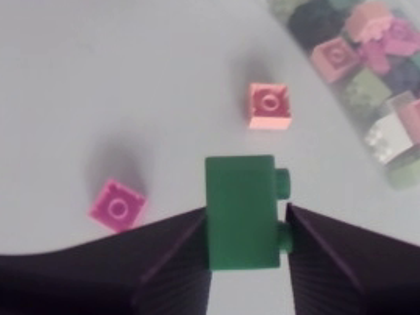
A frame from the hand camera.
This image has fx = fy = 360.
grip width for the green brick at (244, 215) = 0.02 metres
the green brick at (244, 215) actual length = 0.03 metres
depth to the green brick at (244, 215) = 0.10 metres
